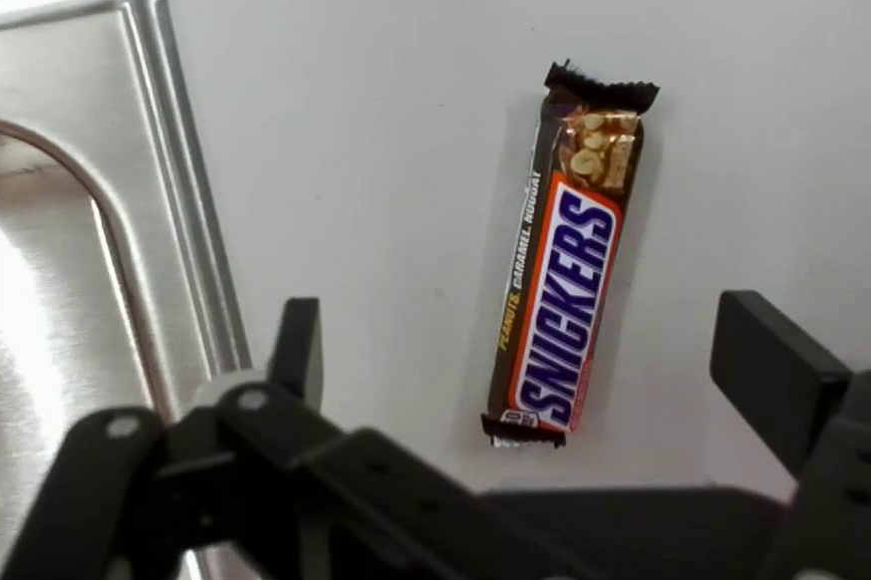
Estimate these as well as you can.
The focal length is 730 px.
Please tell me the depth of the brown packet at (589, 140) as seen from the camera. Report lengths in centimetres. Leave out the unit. 21.9
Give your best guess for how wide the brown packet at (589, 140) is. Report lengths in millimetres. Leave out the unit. 30
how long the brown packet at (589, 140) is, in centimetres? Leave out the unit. 11.9
